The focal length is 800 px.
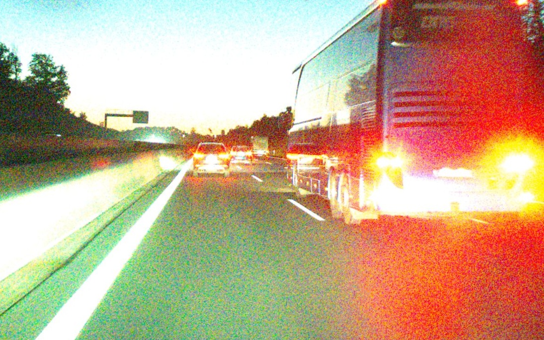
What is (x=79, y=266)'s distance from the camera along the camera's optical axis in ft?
31.6

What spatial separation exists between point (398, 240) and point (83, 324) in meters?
7.37

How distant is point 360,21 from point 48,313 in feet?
33.1

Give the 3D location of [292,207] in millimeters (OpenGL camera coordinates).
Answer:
(488, -856, -19470)

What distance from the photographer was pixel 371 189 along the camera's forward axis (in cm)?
1404

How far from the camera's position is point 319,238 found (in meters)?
13.1

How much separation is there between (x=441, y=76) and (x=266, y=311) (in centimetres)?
589

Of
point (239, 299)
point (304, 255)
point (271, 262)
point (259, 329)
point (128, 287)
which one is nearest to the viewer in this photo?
point (259, 329)

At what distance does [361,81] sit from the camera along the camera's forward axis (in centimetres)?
1465

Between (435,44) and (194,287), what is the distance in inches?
221

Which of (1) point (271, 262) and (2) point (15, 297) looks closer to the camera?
(2) point (15, 297)

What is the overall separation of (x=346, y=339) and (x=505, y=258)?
5.52 meters

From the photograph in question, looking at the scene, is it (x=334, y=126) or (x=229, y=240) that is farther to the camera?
(x=334, y=126)

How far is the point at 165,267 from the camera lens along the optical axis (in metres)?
9.81

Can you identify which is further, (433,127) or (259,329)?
(433,127)

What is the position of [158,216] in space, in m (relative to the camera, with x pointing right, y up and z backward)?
(-2.35, -0.93, -16.54)

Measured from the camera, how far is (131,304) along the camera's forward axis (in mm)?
7500

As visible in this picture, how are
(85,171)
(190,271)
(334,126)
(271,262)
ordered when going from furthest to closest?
(334,126)
(85,171)
(271,262)
(190,271)

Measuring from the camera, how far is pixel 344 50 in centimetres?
1682

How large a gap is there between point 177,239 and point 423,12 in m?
5.03

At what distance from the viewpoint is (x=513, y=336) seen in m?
6.68

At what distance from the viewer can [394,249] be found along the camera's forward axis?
1190cm

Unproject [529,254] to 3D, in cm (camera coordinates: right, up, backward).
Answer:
(376, -117, -1206)
